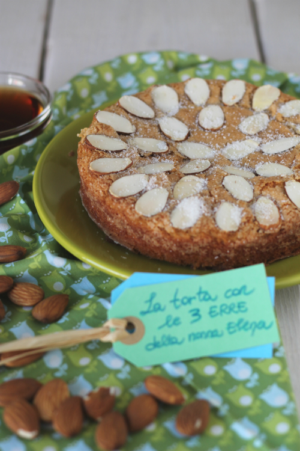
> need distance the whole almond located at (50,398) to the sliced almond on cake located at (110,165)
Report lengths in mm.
134 mm
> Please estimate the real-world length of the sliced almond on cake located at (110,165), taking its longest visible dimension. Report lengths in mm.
24 mm
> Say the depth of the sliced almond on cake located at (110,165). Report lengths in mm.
361 mm
